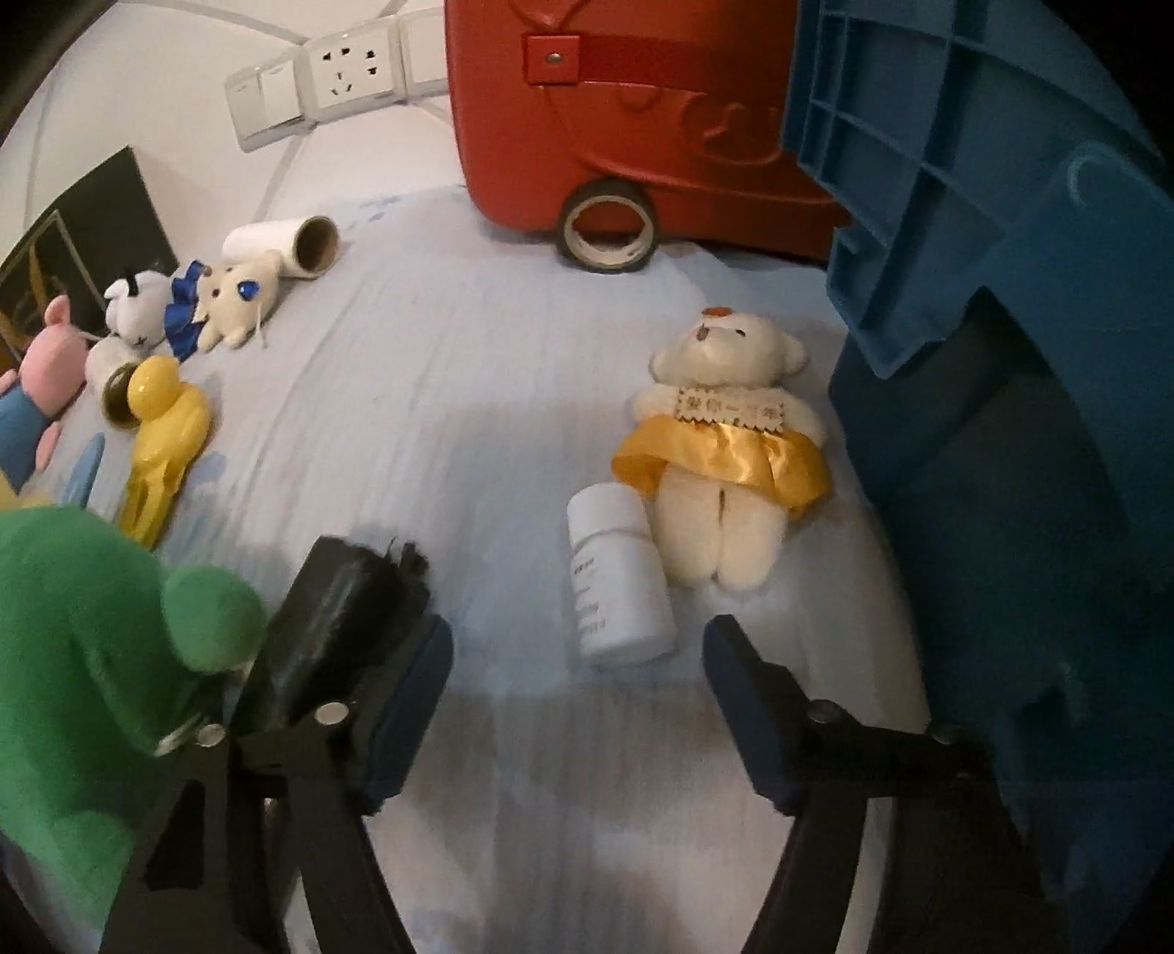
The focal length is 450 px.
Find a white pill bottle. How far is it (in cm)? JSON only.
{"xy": [625, 624], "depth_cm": 11.4}
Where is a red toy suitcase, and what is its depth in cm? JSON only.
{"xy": [642, 114], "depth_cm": 15.8}
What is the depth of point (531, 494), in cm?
15.9
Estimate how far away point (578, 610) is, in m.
0.124
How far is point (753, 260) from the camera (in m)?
0.237
